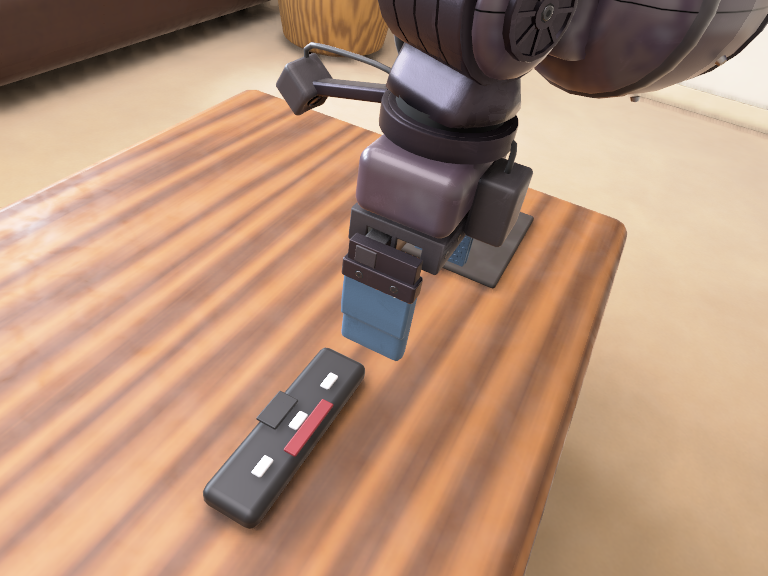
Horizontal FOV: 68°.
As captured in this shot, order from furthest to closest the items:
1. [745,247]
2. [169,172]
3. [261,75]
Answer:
1. [261,75]
2. [745,247]
3. [169,172]

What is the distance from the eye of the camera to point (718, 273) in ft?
5.06

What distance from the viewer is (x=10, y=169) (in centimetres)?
147.6

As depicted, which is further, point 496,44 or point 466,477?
point 466,477

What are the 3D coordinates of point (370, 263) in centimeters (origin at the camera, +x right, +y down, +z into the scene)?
(-0.7, -1.2, 28.4)

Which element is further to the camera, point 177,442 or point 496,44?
point 177,442

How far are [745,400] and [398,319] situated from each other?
1203 millimetres

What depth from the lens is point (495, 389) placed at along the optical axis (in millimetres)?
559

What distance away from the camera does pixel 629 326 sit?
133.1cm

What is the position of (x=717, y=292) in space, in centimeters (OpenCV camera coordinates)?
(87.3, 1.2, 147.7)

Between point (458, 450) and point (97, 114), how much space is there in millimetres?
1713

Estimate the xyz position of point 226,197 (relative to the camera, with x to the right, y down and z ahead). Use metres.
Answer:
(-0.208, -0.119, 0.744)

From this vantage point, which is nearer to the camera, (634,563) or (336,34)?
(634,563)

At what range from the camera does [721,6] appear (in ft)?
0.87

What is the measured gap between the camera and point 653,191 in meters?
1.85

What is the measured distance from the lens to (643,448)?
1.07 metres

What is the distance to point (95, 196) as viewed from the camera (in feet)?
2.33

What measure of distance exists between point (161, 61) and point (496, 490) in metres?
2.13

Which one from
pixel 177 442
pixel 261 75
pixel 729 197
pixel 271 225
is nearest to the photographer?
pixel 177 442

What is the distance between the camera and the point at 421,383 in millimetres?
553

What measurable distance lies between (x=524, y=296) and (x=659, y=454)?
61.1cm

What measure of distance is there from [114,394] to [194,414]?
0.07 meters

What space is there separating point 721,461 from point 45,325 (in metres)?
1.14
